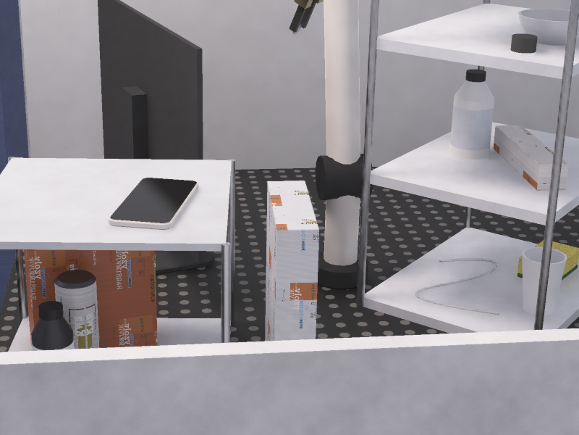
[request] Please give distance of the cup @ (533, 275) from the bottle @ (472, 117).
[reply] approx. 0.26 m
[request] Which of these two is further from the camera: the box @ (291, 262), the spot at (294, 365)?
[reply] the box @ (291, 262)
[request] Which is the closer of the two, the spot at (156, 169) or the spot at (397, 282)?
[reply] the spot at (156, 169)
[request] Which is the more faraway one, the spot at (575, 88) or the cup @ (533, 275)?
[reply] the spot at (575, 88)
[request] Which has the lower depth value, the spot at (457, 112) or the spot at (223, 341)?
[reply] the spot at (223, 341)
